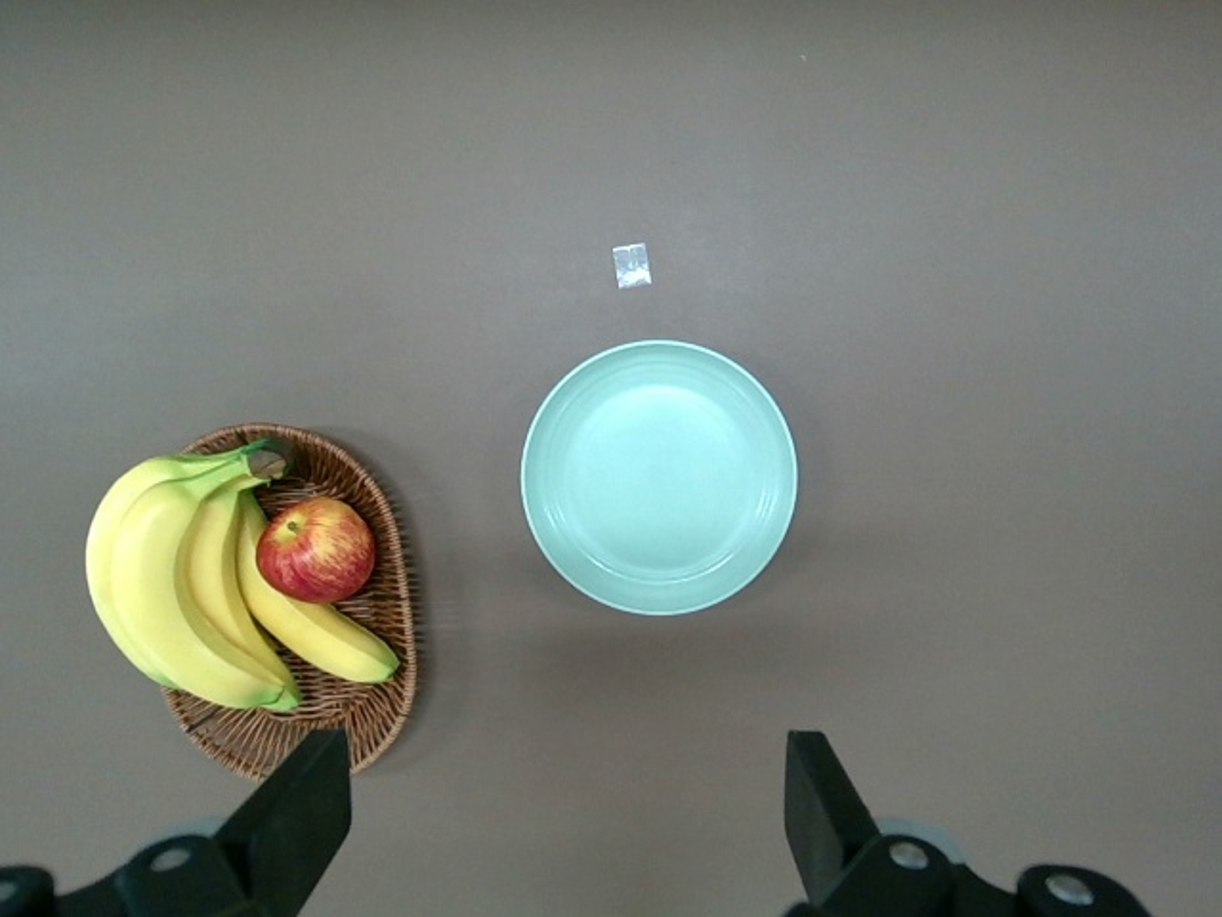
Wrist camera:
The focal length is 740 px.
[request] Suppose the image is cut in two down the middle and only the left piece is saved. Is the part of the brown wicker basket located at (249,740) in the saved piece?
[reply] Yes.
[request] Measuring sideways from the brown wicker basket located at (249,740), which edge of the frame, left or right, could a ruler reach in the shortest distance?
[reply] Left.
